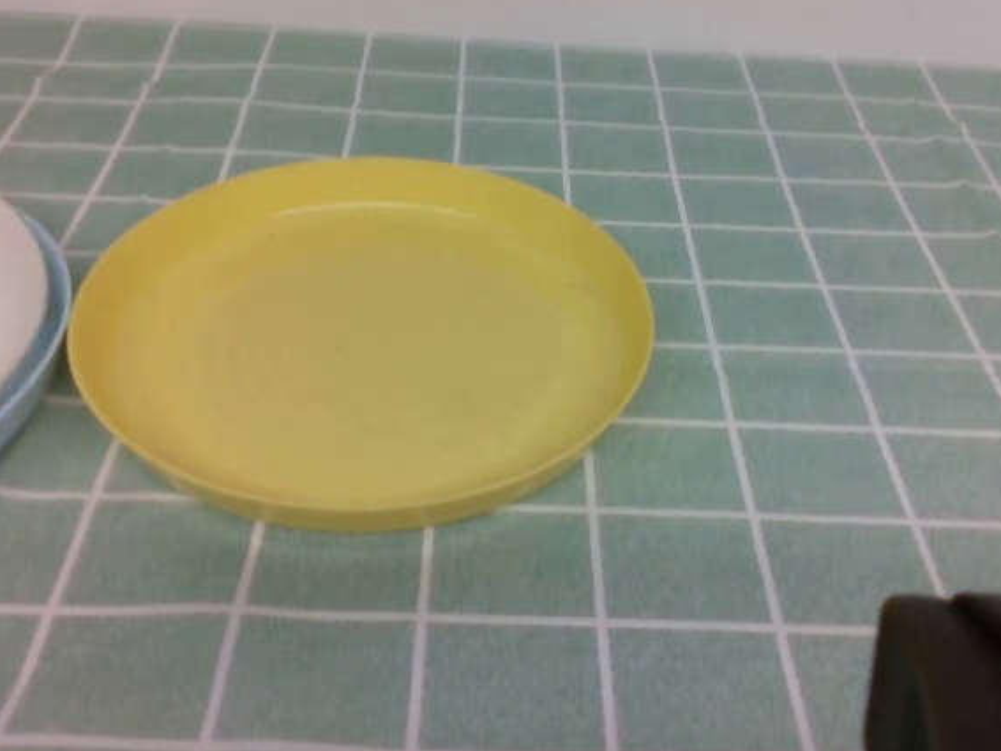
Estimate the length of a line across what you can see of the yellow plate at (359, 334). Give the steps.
Physical size ~ 19.3 cm
Edge pixels: (69, 345), (652, 345)
Apparent size = 652 - 69 = 583 px
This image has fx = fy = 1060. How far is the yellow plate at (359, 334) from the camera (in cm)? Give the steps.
Distance = focal length * physical size / apparent size = 1060 * 19.3 / 583 = 35.1 cm
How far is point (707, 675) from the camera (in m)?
0.294
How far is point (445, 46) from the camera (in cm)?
56.3
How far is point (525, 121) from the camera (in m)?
0.514
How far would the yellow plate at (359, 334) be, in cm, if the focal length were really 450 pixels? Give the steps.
Distance = focal length * physical size / apparent size = 450 * 19.3 / 583 = 14.9 cm
